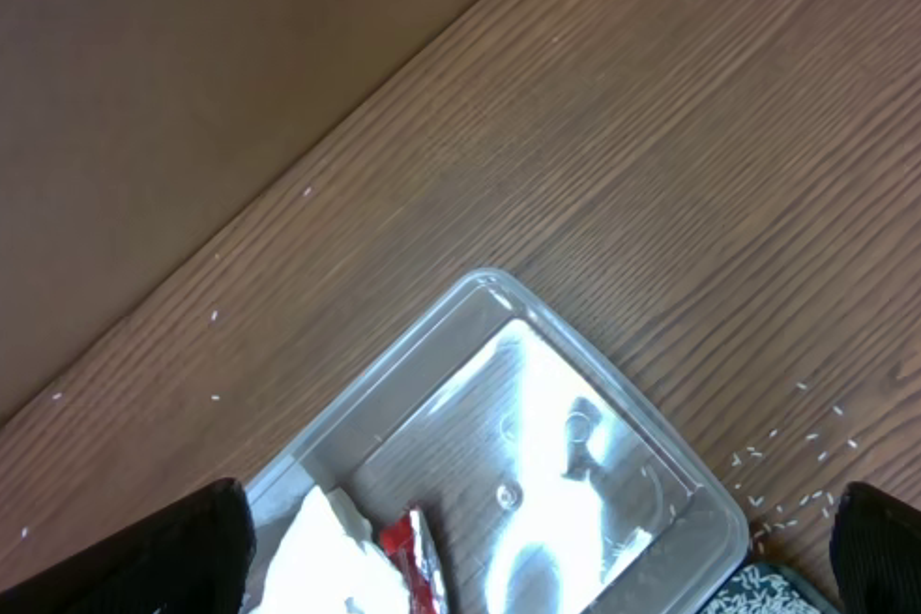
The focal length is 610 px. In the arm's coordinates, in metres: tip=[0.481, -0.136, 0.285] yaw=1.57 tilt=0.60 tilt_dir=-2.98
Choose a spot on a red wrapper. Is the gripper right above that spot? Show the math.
Red wrapper: at (405, 540)
Spot straight below the gripper: (592, 424)
Error right in the image ≈ -0.106 m
Error up in the image ≈ -0.064 m
Image right, in the arm's axes = (cos(yaw), sin(yaw)) = (cos(1.57), sin(1.57)) = (0.001, 1.000)
Image up, in the arm's axes = (-sin(yaw), cos(yaw)) = (-1.000, 0.001)
Move = error right × image right + error up × image up = -0.106 × (0.001, 1.000) + (-0.064) × (-1.000, 0.001) = (0.064, -0.106) m
Goal = tip + move = (0.481, -0.136) + (0.064, -0.106) = (0.545, -0.242) m
Distance to move = √(0.064² + (-0.106)²) = 0.124 m
Lined up (within 0.02 m)? 0.124 ≥ 0.02, so no
